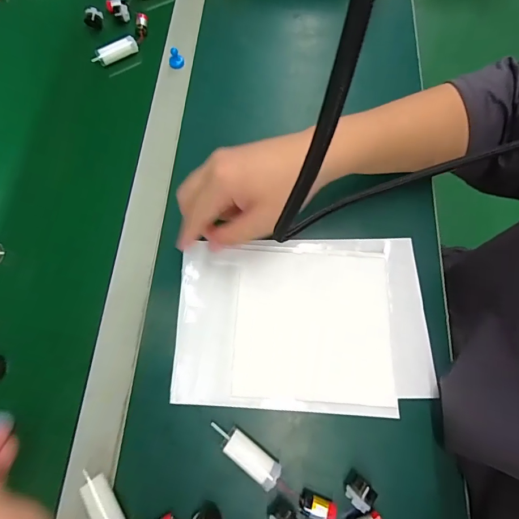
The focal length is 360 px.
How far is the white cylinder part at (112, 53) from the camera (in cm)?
46.7
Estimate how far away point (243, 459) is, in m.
0.296
